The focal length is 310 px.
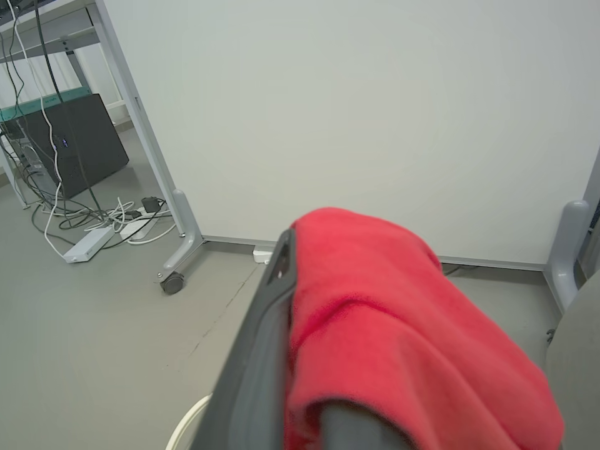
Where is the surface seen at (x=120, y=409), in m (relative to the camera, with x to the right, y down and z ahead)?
(-0.362, 0.371, 0.605)

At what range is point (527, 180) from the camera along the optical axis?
0.555 metres

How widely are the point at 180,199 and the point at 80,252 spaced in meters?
0.535

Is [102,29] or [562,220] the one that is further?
[102,29]

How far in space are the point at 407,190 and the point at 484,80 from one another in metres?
0.244

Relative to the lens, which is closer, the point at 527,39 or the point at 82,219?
the point at 527,39

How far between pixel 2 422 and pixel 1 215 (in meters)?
1.506

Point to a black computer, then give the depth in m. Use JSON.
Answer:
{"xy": [68, 140], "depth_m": 1.621}

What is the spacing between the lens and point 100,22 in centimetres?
69.3

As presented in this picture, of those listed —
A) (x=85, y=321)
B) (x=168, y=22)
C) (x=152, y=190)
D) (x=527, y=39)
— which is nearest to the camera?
(x=527, y=39)

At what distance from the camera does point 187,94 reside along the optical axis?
2.298 ft

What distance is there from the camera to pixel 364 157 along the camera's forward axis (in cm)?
64.0

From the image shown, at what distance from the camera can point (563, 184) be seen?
535mm

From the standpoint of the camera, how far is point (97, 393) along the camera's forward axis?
2.107 ft

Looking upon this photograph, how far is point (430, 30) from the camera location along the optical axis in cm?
48.0

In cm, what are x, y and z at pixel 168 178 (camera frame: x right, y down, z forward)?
(-37.9, -13.4, 88.0)

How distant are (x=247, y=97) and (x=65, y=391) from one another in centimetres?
75.9

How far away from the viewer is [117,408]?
0.609 m
